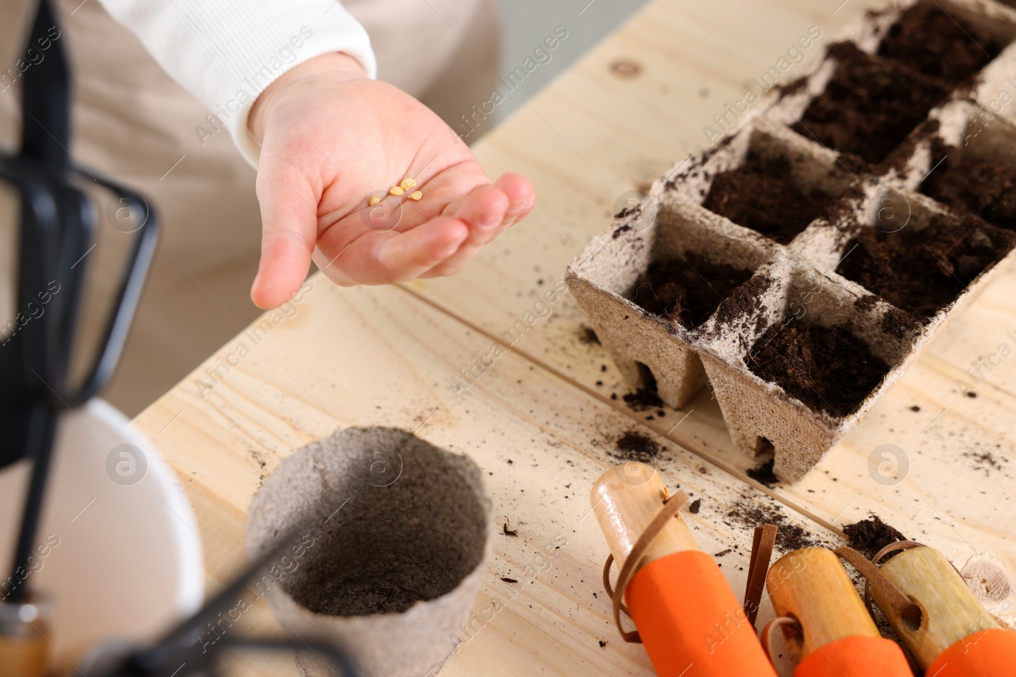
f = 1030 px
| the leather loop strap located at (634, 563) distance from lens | 28.9 centimeters |
